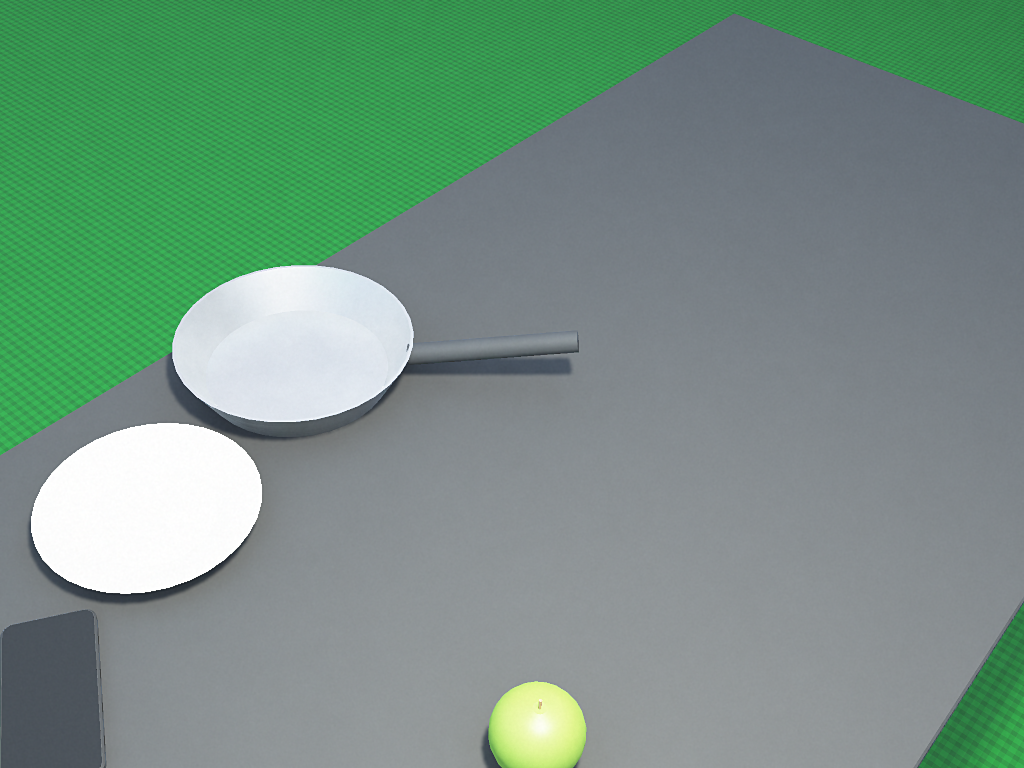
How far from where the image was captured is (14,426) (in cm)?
231.7

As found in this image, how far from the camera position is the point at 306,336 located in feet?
4.068

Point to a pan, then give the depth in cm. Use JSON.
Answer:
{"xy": [314, 348], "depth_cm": 122.7}

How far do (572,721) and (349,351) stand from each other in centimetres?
51.2

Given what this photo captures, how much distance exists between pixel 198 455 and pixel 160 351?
1.475 meters

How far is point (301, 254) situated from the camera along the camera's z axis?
2.761 metres

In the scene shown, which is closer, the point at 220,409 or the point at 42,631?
the point at 42,631

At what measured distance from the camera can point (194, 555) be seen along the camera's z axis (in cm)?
101.8

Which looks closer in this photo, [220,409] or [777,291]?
[220,409]

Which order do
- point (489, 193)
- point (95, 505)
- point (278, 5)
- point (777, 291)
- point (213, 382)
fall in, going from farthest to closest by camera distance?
point (278, 5) → point (489, 193) → point (777, 291) → point (213, 382) → point (95, 505)

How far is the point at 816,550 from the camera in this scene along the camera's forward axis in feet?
3.480

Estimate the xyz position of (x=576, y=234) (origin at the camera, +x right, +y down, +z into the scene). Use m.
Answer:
(0.078, -0.180, 1.400)

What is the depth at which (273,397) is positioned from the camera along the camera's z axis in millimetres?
1171

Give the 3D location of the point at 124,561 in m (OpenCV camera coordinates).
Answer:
(-0.338, 0.155, 1.015)

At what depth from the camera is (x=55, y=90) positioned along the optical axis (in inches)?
128.40

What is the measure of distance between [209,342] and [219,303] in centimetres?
4.5

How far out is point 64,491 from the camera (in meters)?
1.055

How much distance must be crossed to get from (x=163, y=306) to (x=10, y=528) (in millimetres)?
1624
